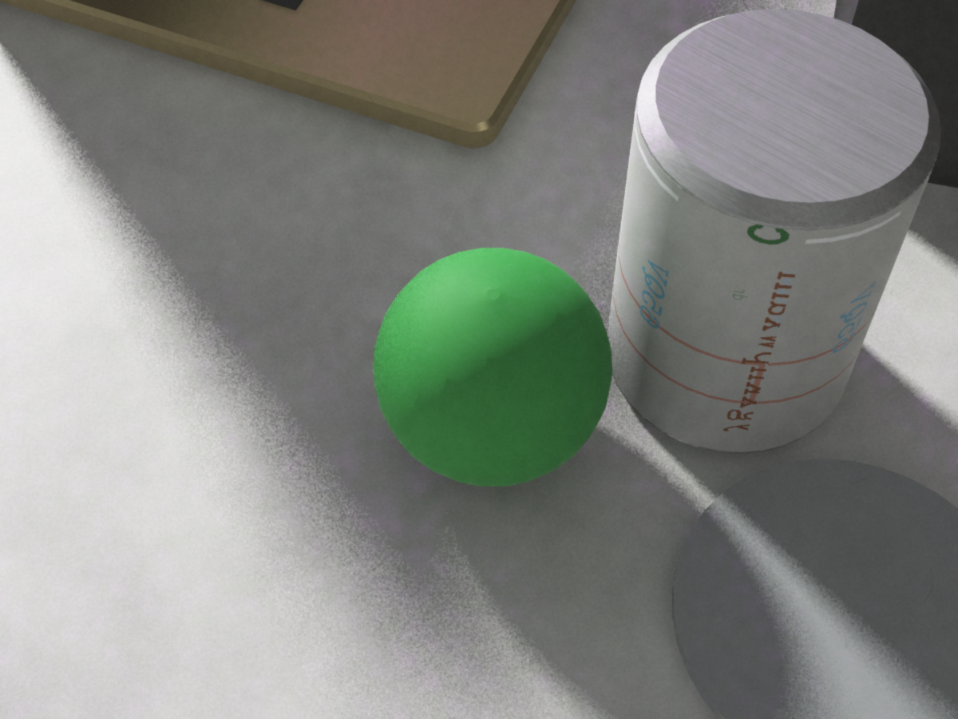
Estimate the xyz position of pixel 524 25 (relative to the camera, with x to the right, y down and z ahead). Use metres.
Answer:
(0.016, -0.121, 0.485)

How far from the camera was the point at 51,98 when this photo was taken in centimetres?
48.2

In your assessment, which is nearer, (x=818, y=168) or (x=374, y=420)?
(x=818, y=168)

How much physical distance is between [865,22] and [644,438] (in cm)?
14.5

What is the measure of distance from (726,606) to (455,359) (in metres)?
0.102

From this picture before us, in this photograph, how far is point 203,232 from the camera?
44.6cm

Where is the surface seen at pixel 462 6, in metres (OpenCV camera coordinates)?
(-0.006, -0.130, 0.491)

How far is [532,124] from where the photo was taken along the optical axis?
47.4 cm

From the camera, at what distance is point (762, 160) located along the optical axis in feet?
1.031

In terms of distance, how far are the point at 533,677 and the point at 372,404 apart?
99 mm

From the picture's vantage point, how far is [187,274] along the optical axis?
436mm

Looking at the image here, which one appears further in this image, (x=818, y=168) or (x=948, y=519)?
(x=948, y=519)

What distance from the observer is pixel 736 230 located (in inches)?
12.36

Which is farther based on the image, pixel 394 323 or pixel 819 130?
pixel 394 323

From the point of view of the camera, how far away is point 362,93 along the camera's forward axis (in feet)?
1.531

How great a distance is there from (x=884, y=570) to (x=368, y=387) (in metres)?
0.159

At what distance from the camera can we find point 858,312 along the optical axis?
0.348m

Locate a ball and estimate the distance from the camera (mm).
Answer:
(492, 367), 341 mm
